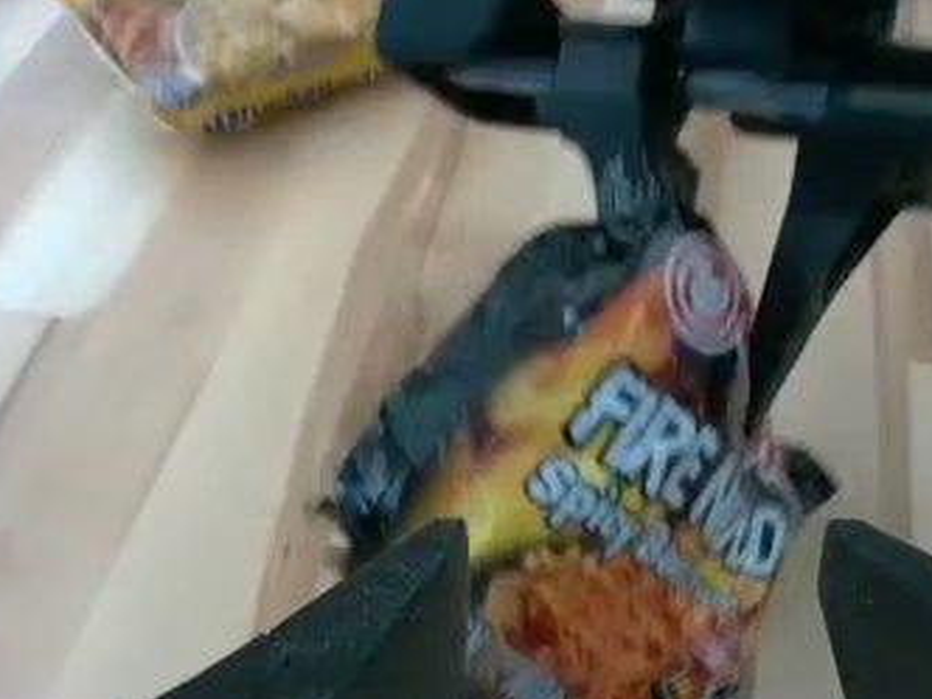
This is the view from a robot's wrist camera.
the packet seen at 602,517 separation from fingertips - 0.058 m
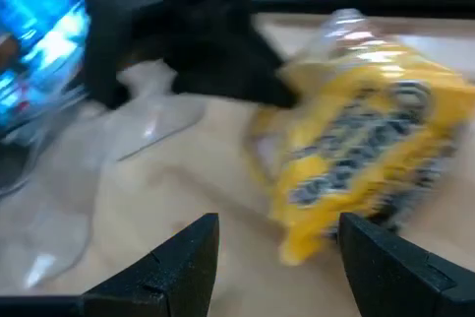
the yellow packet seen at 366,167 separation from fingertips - 0.077 m
